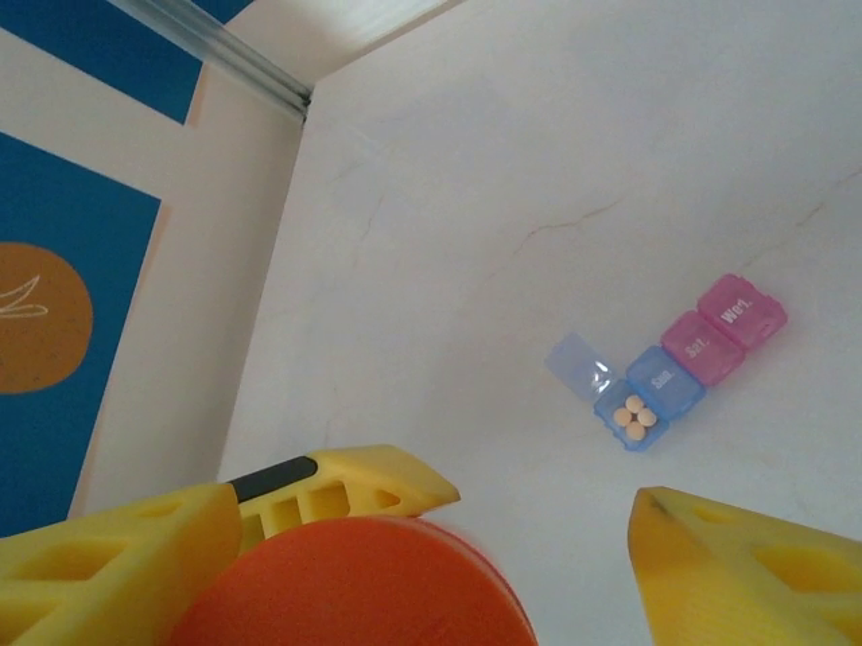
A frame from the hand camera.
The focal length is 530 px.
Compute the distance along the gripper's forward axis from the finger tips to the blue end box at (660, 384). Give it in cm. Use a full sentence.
Along where the gripper points, the separation between its tips and the blue end box at (660, 384) is 19.0 cm.

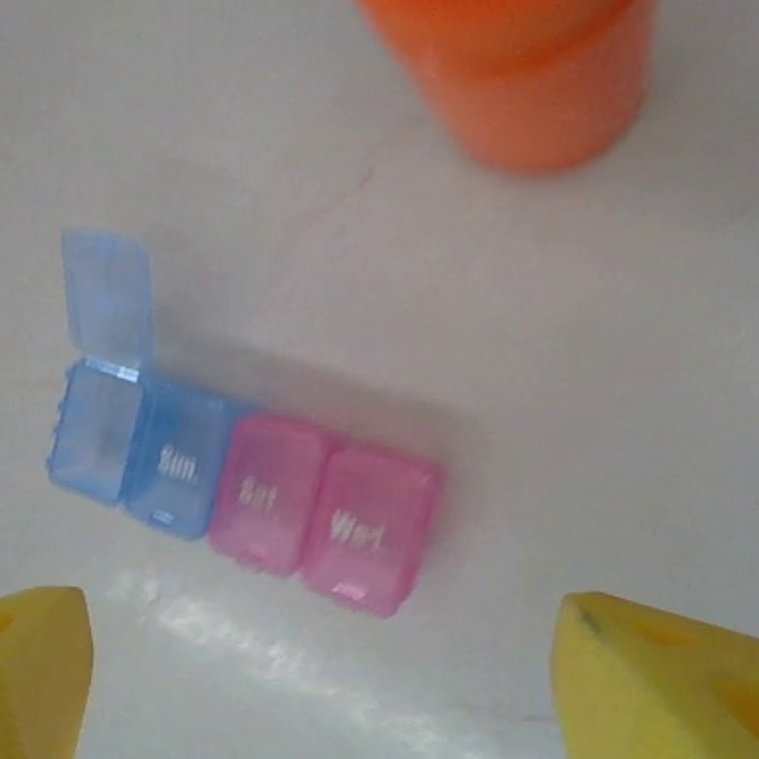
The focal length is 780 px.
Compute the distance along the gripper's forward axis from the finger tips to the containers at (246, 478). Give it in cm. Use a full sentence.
Along where the gripper points, the separation between its tips and the containers at (246, 478) is 10.4 cm.

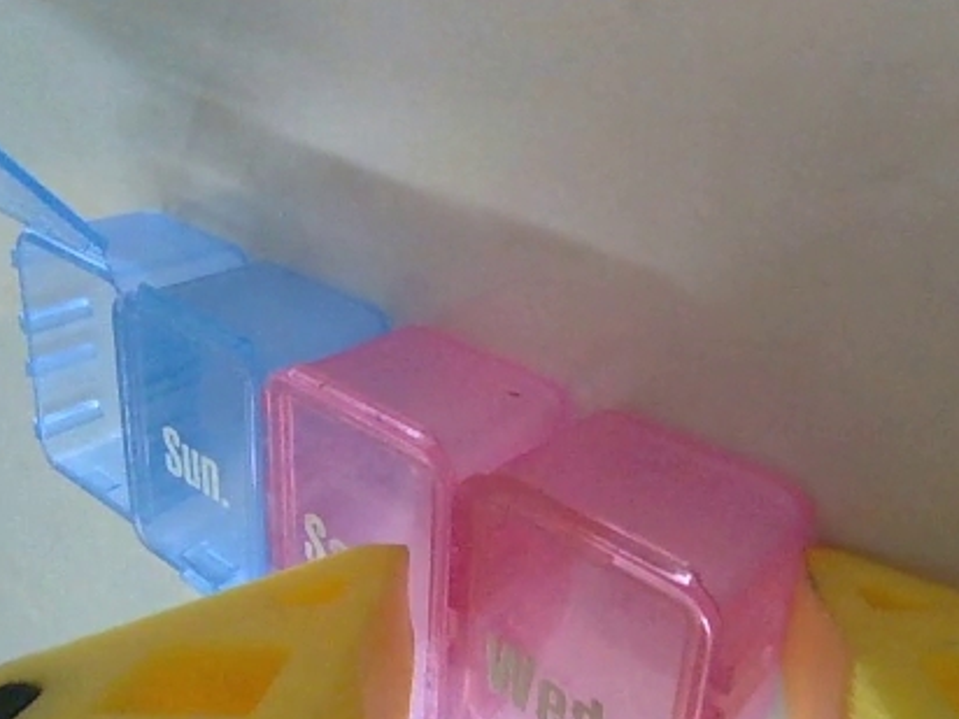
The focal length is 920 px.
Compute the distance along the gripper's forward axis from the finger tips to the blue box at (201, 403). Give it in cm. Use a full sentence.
Along where the gripper points, the separation between its tips and the blue box at (201, 403) is 1.8 cm.

